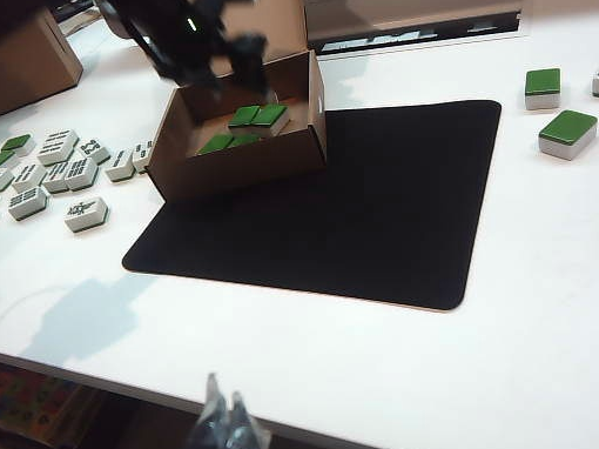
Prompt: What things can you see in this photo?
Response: There are green-and-white mahjong tiles, brown cardboard boxes, a black mat, a white table and dark blurry gripper parts.

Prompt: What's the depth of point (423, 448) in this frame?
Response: 35.7 cm, roughly.

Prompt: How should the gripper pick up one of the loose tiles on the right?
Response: Grip it by two opposite sides.

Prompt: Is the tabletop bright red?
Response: No, the tabletop is white.

